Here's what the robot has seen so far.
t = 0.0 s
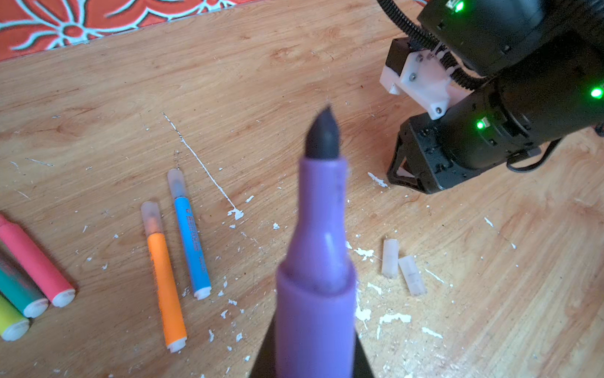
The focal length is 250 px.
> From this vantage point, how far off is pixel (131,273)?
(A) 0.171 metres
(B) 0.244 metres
(B)
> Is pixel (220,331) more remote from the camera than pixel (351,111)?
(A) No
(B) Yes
(A)
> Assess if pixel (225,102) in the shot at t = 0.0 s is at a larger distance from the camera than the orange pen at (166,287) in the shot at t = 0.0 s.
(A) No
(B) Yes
(B)
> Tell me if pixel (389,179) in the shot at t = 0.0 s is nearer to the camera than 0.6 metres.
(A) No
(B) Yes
(B)
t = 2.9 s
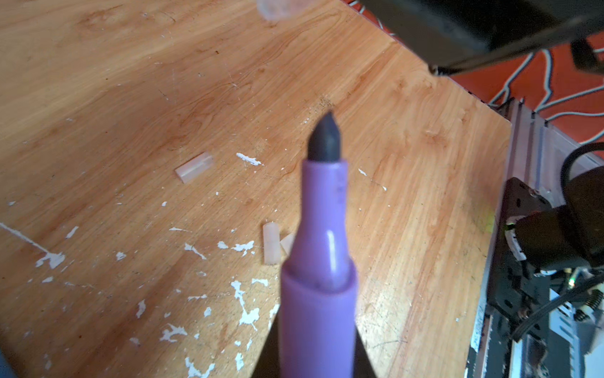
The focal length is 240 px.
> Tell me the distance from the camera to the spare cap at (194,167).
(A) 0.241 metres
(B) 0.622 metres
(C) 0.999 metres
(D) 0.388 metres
(A)
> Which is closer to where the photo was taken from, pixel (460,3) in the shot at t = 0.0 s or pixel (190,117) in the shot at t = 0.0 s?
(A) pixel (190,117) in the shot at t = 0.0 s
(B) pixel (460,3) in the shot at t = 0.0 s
(B)
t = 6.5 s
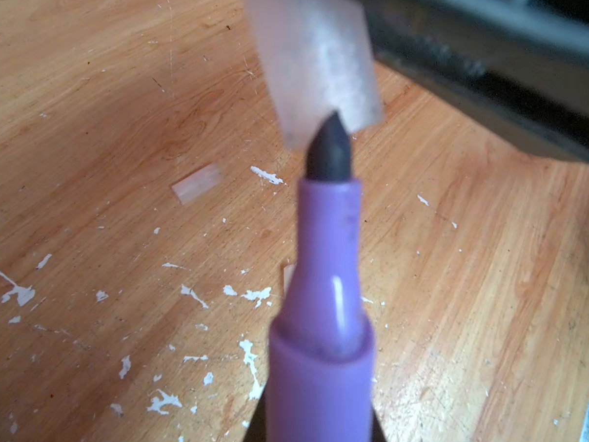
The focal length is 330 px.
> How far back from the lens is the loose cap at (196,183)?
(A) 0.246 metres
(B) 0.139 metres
(A)
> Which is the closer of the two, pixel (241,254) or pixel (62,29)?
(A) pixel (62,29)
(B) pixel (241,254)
(B)
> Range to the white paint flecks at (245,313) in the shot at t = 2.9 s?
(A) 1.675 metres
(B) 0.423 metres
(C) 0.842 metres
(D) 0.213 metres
(D)
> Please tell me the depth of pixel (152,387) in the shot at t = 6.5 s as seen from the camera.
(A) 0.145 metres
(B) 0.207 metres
(B)
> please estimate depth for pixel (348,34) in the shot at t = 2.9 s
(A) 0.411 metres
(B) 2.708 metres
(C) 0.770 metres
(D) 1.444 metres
(A)
